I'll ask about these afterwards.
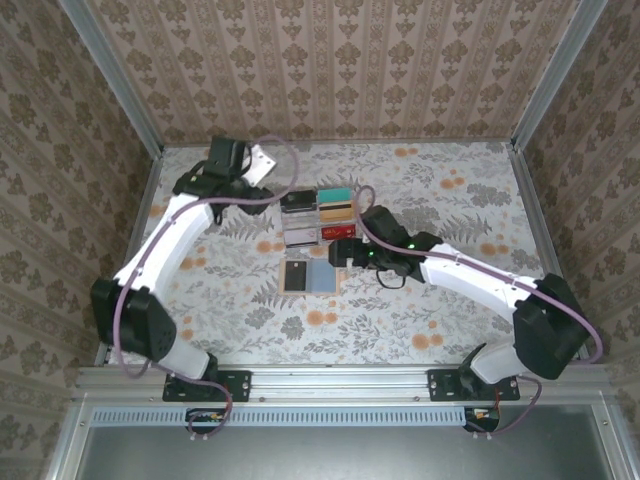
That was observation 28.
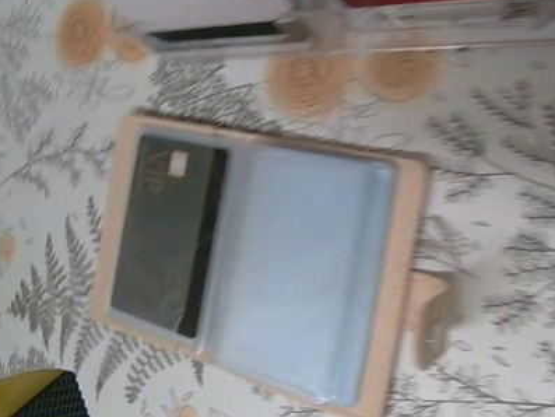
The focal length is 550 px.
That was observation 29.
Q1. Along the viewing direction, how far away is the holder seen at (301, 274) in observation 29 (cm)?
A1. 22.2

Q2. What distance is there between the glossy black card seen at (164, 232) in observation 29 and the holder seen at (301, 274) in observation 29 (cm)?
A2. 7.3

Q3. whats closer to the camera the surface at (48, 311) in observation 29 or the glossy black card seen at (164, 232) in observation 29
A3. glossy black card seen at (164, 232) in observation 29

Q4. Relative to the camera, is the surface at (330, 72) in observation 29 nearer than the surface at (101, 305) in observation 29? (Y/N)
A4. Y

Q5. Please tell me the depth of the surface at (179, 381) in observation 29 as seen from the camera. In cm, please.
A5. 26.3

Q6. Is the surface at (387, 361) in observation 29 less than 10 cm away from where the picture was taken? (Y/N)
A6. N

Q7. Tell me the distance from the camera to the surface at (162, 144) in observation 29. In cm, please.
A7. 26.3

